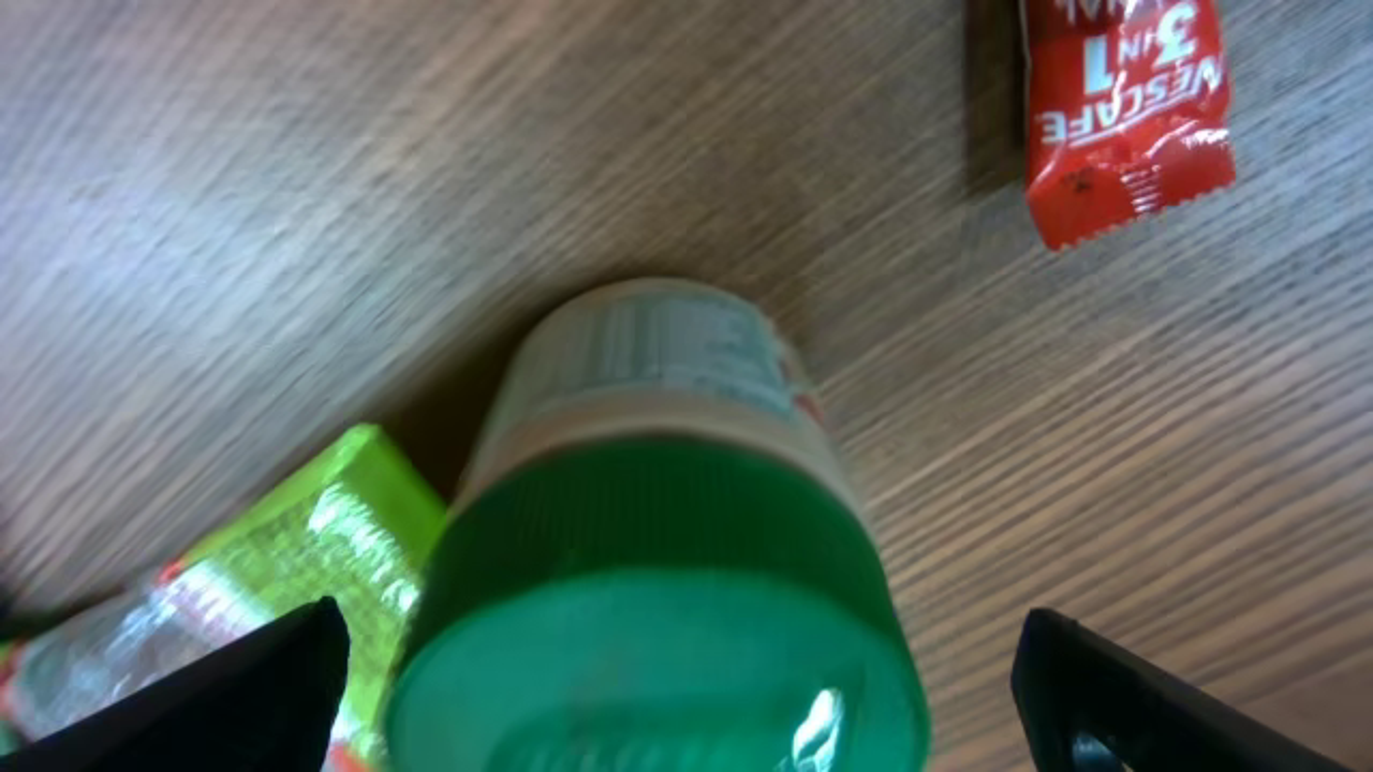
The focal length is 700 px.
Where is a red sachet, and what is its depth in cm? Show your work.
Position in the image: (1127, 136)
Edge pixels: (1028, 124), (1223, 118)
Apparent span = √((1223 − 1028)² + (124 − 118)²) = 195 px
Actual span ≈ 3.4 cm
Depth = focal length × actual span ÷ apparent span = 700 × 3.4 ÷ 195 = 12.2 cm
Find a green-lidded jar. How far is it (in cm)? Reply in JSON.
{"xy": [655, 631], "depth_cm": 7.1}
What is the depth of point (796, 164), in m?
0.131
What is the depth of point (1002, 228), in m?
0.138
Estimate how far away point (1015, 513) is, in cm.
17.3
